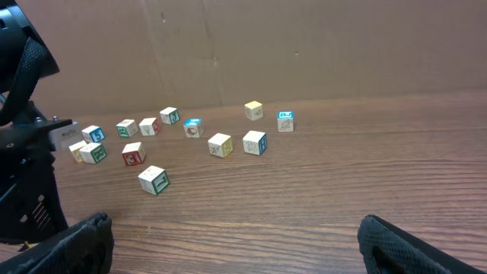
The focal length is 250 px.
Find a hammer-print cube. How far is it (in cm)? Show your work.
Location: (93, 134)
Edge pixels: (84, 138), (101, 130)
Size in the image = √((101 − 84)² + (138 − 130)²) = 19 px
True size ≈ 4.0 cm
Distance = focal length × true size ÷ size in the image = 250 × 4.0 ÷ 19 = 52.6 cm
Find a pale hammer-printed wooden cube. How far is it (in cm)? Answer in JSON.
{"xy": [153, 178], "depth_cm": 36.5}
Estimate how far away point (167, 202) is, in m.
0.359
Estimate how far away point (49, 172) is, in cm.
22.8
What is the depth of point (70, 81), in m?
0.693
